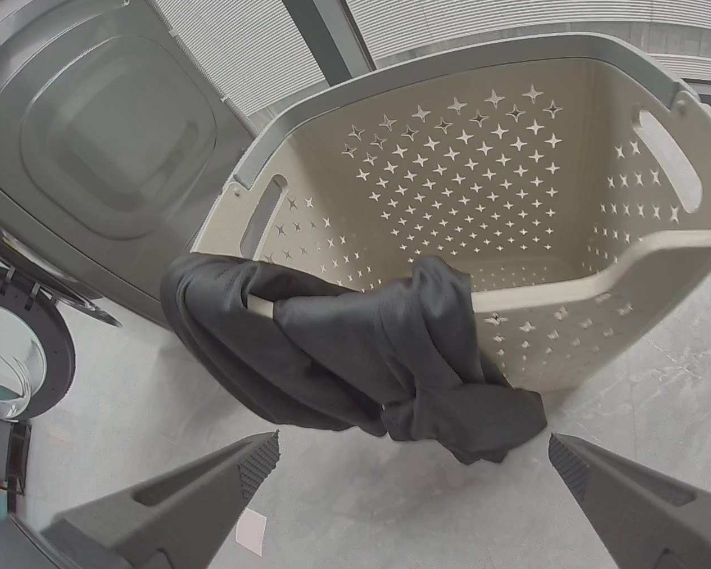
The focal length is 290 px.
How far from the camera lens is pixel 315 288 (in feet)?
0.692

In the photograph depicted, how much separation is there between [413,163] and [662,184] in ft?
0.892

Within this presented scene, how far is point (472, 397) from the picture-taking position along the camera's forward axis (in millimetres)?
164

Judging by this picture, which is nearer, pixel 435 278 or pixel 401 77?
pixel 435 278

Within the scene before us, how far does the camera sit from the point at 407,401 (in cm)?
18.4

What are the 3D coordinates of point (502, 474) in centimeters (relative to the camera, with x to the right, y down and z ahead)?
(18.9, 26.0, 31.6)

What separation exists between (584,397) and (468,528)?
244 mm

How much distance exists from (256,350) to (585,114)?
0.362 metres

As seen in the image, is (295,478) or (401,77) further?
(295,478)

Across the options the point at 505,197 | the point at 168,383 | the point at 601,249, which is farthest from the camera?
the point at 168,383

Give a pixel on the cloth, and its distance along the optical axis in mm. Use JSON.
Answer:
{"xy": [372, 354], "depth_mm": 163}

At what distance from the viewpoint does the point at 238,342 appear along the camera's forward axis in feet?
0.601

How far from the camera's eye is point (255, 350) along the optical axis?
0.184 m

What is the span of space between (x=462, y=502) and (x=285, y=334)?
35.6 cm

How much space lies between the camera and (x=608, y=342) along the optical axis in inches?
6.53

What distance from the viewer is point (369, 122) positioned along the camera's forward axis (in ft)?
1.020

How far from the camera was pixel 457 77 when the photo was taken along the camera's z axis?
9.55 inches

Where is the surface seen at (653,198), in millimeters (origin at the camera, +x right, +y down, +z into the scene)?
(233, -72, 153)
